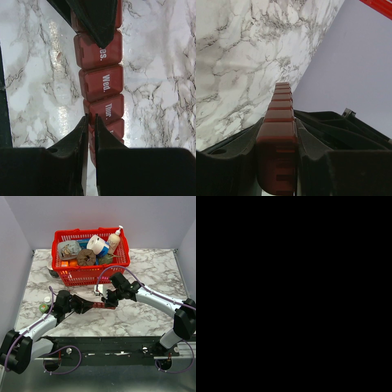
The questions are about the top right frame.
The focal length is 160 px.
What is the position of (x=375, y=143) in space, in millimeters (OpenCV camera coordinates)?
(95, 53, 187)

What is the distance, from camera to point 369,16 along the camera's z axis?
721mm

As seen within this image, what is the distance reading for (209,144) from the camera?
28.8 centimetres

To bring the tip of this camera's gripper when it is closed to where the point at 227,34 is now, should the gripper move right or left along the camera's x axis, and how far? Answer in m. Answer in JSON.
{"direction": "left", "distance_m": 0.064}

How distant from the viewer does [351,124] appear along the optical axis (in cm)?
22.7

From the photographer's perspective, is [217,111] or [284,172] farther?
[217,111]

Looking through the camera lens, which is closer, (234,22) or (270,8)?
(234,22)

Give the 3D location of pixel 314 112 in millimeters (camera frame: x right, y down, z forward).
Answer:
(31, 22, 242)

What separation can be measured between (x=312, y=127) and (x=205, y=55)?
152 millimetres

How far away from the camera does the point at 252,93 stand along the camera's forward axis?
344 mm

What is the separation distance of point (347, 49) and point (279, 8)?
56.8cm

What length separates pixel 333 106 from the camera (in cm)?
78.8

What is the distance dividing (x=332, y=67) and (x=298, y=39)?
38.4cm

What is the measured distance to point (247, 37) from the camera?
0.220 metres

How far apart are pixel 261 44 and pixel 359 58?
0.602 m

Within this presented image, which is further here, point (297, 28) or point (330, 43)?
point (330, 43)

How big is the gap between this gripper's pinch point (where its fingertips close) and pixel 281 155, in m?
0.062

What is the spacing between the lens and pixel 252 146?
85 millimetres

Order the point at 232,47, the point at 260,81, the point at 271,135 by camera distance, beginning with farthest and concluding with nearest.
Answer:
the point at 260,81 → the point at 232,47 → the point at 271,135

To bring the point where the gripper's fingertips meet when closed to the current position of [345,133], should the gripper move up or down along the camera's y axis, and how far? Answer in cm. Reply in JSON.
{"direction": "down", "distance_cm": 2.3}

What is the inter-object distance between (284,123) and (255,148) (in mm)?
25

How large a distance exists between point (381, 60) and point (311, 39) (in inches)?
15.00

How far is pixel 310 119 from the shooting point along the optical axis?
0.211m

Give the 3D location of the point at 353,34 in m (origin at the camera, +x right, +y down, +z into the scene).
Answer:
(0.268, -0.289, 0.741)

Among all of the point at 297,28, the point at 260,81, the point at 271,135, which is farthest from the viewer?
the point at 297,28

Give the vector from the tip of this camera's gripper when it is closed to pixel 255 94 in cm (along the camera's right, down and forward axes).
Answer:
(-7.4, -2.8, 21.0)

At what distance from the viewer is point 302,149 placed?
0.258ft
